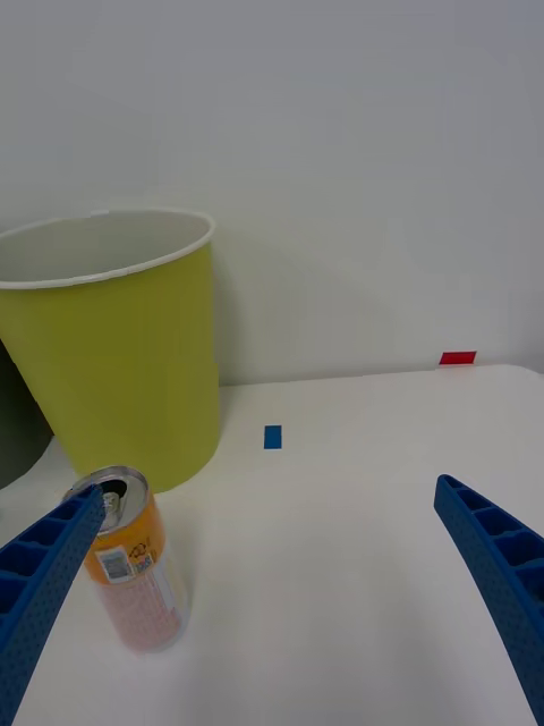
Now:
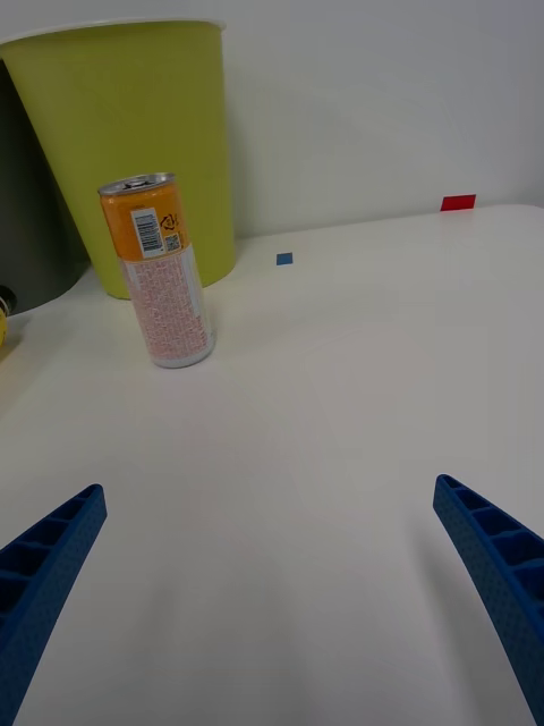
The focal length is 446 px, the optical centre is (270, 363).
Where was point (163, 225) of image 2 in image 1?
[133, 554]
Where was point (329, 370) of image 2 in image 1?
[315, 686]
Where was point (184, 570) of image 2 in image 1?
out of view
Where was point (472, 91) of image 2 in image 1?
[477, 261]
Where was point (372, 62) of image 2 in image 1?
[374, 232]
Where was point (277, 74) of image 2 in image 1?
[271, 238]
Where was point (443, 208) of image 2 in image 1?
[443, 361]
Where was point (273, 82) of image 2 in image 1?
[268, 245]
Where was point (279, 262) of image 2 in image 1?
[267, 443]
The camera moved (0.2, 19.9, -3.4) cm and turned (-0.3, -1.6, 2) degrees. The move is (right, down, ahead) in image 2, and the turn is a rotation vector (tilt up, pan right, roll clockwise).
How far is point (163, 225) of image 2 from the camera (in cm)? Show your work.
In image 1: (133, 554)
Lens distortion: small
With the camera's turn undone = (133, 554) rotated by (0.3, 1.6, -2) degrees = (153, 554)
Parallax in y = 554 - 225 = 329 px
Pixels from centre = 554 - 363 = 191 px
Depth = (focal length × move down - pixels from centre × move ahead) / parallax = (446 × 19.9 - 191 × (-3.4)) / 329 = (8875.4 - (-649.4)) / 329 = 9524.8 / 329 = 29.0 cm
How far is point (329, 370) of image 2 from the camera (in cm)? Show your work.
In image 1: (315, 686)
Lens distortion: small
With the camera's turn undone = (315, 686) rotated by (0.3, 1.6, -2) degrees = (339, 682)
Parallax in y = 682 - 370 = 312 px
Pixels from centre = 682 - 363 = 319 px
Depth = (focal length × move down - pixels from centre × move ahead) / parallax = (446 × 19.9 - 319 × (-3.4)) / 312 = (8875.4 - (-1084.6)) / 312 = 9960 / 312 = 31.9 cm
